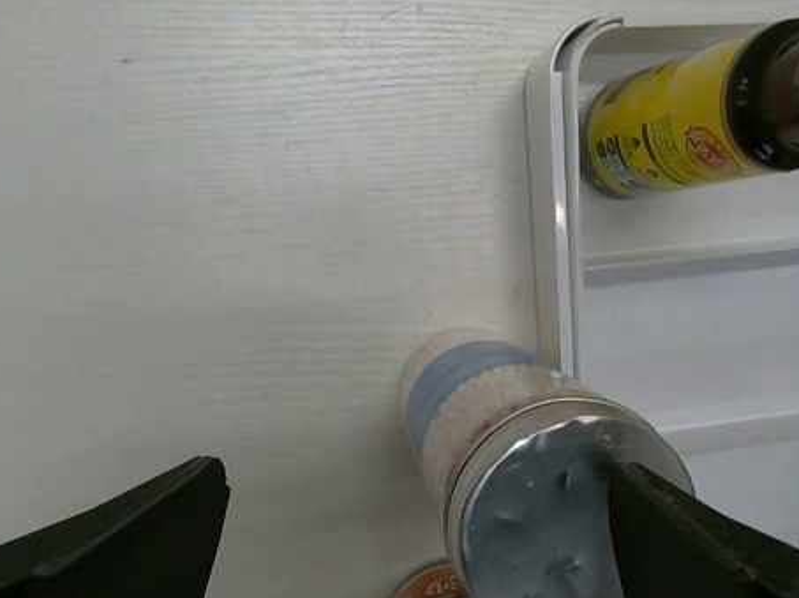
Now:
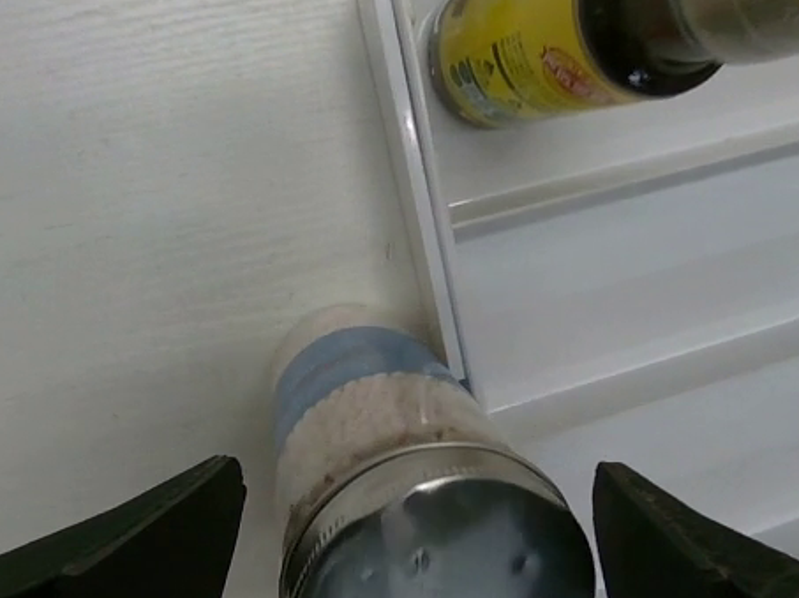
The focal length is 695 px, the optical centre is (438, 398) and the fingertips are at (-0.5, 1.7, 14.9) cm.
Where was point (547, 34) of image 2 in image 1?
[694, 116]
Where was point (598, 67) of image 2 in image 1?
[735, 143]
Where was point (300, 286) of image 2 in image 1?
[437, 308]
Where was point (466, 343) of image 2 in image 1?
[580, 370]
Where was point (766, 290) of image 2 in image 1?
out of view
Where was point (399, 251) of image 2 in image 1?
[526, 291]
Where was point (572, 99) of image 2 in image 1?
[706, 169]
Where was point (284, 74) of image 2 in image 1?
[456, 136]
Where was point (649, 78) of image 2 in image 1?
[777, 154]
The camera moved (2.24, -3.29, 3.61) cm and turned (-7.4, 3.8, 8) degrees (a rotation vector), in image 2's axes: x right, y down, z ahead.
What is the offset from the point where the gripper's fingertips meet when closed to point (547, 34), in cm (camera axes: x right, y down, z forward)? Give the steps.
In image 1: (694, 116)
Lens distortion: small
Without the rotation = (694, 116) rotated by (7.4, -3.8, -8) degrees = (608, -20)
Disparity in x = 608 - 547 = 61 px
Pixels from centre = 608 - 438 = 170 px
Depth = (focal length * move right - pixels from centre * move ahead) / disparity = (695 * 2.24 - 170 * 3.61) / 61 = (1556.8 - 613.7) / 61 = 943.1 / 61 = 15.5 cm
Right of the camera = (x - centre x) * depth / focal length = (547 - 438) * 15.5 / 695 = 2.4 cm
Down from the camera = (y - centre y) * depth / focal length = (34 - 398) * 15.5 / 695 = -8.1 cm
From the fingertips = (right, down, depth) - fingertips = (2.4, -8.1, 15.5) - (-0.5, 1.7, 14.9) = (2.9, -9.8, 0.6) cm
Would the fingertips close on that exact spot? no
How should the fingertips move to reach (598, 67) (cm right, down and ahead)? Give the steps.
In image 1: (735, 143)
Lens distortion: small
Without the rotation = (735, 143) rotated by (7.4, -3.8, -8) degrees = (653, 5)
Disparity in y = 5 - 67 = -62 px
Pixels from centre = 5 - 398 = -393 px
Depth = (focal length * move down - pixels from centre * move ahead) / disparity = (695 * (-3.29) - (-393) * 3.61) / (-62) = (-2286.55 - (-1418.73)) / (-62) = -867.82 / (-62) = 14.0 cm
Right of the camera = (x - centre x) * depth / focal length = (598 - 438) * 14.0 / 695 = 3.2 cm
Down from the camera = (y - centre y) * depth / focal length = (67 - 398) * 14.0 / 695 = -6.7 cm
From the fingertips = (right, down, depth) - fingertips = (3.2, -6.7, 14.0) - (-0.5, 1.7, 14.9) = (3.7, -8.4, -0.9) cm
Would the fingertips close on that exact spot? no
